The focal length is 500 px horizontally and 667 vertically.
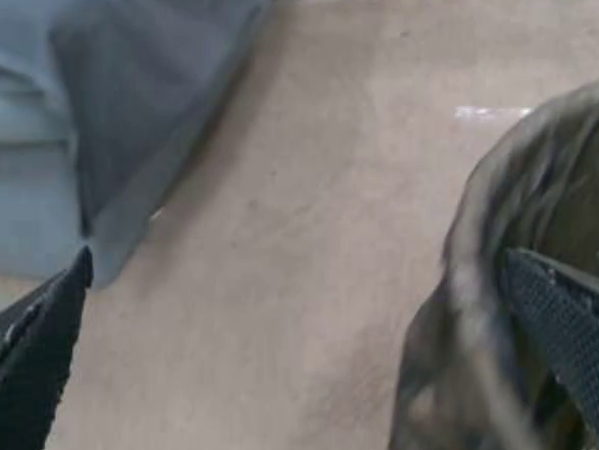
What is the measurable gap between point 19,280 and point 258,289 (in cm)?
35.7

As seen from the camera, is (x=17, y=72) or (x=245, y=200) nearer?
(x=17, y=72)

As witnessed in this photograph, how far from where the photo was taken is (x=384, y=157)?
0.759 m

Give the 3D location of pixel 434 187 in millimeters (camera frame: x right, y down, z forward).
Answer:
(178, -37, 697)

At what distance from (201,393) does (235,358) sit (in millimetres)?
47

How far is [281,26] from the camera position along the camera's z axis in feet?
3.700

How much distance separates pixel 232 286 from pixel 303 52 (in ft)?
1.719

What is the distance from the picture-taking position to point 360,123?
827 millimetres

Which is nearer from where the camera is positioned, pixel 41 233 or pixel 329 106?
pixel 41 233

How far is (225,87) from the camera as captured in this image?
970 millimetres

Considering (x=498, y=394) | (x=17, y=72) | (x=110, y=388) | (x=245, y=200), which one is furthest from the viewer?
(x=245, y=200)

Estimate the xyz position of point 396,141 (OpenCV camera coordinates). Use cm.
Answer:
(14.3, -9.4, 78.2)

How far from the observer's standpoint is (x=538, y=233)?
0.299 meters

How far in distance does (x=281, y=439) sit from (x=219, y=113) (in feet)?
1.784

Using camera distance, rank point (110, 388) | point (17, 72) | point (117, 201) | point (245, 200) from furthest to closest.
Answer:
point (245, 200)
point (117, 201)
point (110, 388)
point (17, 72)

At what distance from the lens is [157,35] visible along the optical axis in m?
0.602

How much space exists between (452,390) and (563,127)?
0.142 metres

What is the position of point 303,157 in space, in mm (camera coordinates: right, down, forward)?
(4, -77, 784)

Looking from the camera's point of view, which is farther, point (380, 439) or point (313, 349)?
point (313, 349)

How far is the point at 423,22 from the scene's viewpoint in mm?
1047

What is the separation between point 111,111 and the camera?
0.528m

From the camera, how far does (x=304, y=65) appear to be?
98.6cm

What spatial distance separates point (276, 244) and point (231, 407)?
20.1 centimetres
